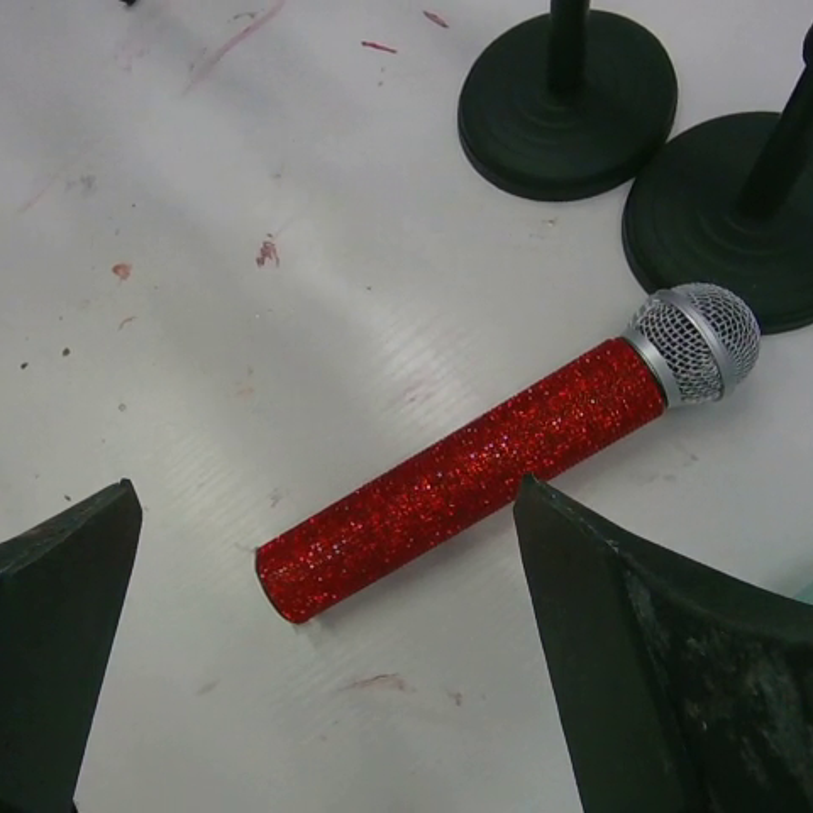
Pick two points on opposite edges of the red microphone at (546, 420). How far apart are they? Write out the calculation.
Real span: about 22.6 cm
Endpoints: (259, 576), (751, 311)
Apparent span = sqrt((751 - 259)^2 + (576 - 311)^2) = 559 px
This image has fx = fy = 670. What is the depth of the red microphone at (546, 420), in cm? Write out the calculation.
Distance from the camera = focal length * real span / apparent span = 670 * 22.6 / 559 = 27.1 cm
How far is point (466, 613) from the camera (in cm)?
29.4
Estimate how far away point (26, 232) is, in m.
0.424
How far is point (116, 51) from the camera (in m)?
0.449
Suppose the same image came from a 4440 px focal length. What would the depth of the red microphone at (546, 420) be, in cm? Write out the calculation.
Distance from the camera = focal length * real span / apparent span = 4440 * 22.6 / 559 = 179.5 cm
